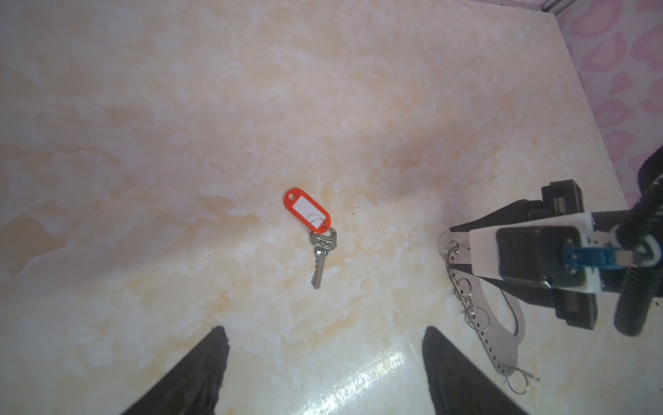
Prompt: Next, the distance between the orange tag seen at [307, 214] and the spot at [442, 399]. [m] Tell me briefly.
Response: Close to 0.153m.

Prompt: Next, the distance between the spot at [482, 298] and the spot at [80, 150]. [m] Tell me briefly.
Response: Close to 0.403m.

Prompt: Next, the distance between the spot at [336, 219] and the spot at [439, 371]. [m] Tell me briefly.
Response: Close to 0.153m.

